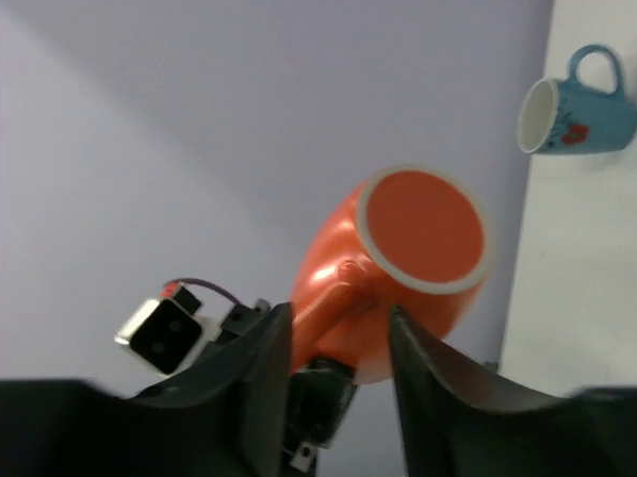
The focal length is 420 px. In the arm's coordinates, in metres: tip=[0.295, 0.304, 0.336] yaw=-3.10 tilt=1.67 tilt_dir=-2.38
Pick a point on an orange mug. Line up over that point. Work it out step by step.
Orange mug: pixel (406, 242)
Spot straight below the gripper: (355, 304)
Error right in the image ≈ 0.024 m
Error up in the image ≈ 0.003 m
Image right, in the arm's axes = (cos(yaw), sin(yaw)) = (cos(-3.10), sin(-3.10)) = (-0.999, -0.042)
Image up, in the arm's axes = (-sin(yaw), cos(yaw)) = (0.042, -0.999)
Move = error right × image right + error up × image up = 0.024 × (-0.999, -0.042) + 0.003 × (0.042, -0.999) = (-0.024, -0.004) m
New position = tip + move = (0.295, 0.304) + (-0.024, -0.004) = (0.271, 0.300) m
Distance to move = √((-0.024)² + (-0.004)²) = 0.024 m
Lined up before moving (within 0.02 m)? 0.024 ≥ 0.02, so no
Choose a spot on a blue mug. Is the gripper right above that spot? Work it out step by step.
Blue mug: pixel (567, 117)
Spot straight below the gripper: (355, 304)
Error right in the image ≈ 0.180 m
Error up in the image ≈ 0.283 m
Image right, in the arm's axes = (cos(yaw), sin(yaw)) = (cos(-3.10), sin(-3.10)) = (-0.999, -0.042)
Image up, in the arm's axes = (-sin(yaw), cos(yaw)) = (0.042, -0.999)
Move = error right × image right + error up × image up = 0.180 × (-0.999, -0.042) + 0.283 × (0.042, -0.999) = (-0.168, -0.290) m
New position = tip + move = (0.295, 0.304) + (-0.168, -0.290) = (0.127, 0.014) m
Distance to move = √((-0.168)² + (-0.290)²) = 0.335 m
Lined up (within 0.02 m)? 0.335 ≥ 0.02, so no
